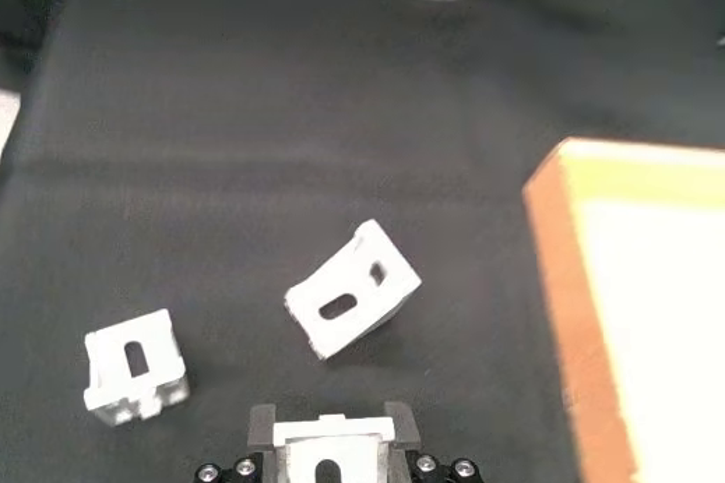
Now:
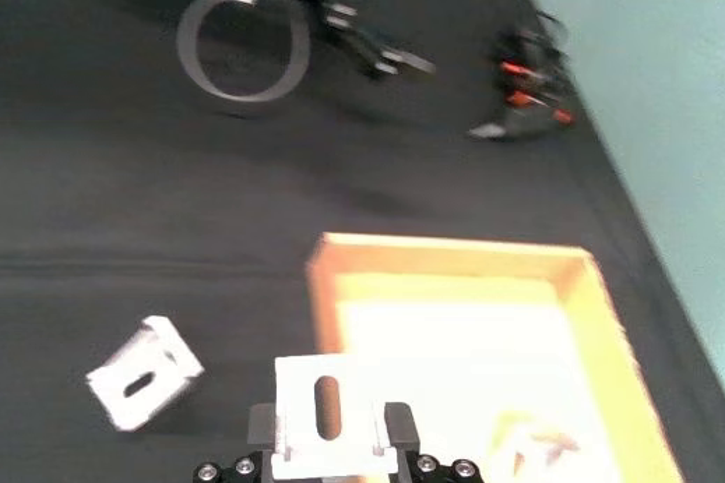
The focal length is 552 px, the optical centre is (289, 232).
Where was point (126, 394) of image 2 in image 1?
[323, 316]
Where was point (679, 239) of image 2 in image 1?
out of view
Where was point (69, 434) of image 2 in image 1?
[264, 356]
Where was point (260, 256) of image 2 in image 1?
[466, 173]
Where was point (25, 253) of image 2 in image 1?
[210, 162]
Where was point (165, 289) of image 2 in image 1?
[361, 206]
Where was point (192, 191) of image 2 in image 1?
[383, 101]
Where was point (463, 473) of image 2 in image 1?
on the gripper
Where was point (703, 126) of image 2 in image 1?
out of view
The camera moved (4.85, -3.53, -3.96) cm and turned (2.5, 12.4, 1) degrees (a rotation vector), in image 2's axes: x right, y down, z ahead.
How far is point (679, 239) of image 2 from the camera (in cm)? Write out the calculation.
Same point in image 1: out of view, so can't triangulate
Depth ≈ 71.3 cm
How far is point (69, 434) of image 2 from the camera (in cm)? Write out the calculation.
Same point in image 1: (264, 356)
Lens distortion: small
Without the rotation = (264, 356) rotated by (-2.5, -12.4, -1) degrees = (143, 388)
Disparity in x = 143 − 69 = 74 px
Pixels from centre = 143 − 289 = -146 px
Depth = (focal length × move right − pixels from centre × move ahead) ÷ disparity = (552 × 4.85 − (-146) × (-3.96)) ÷ 74 = (2677.2 − 578.16) ÷ 74 = 2099.04 ÷ 74 = 28.4 cm
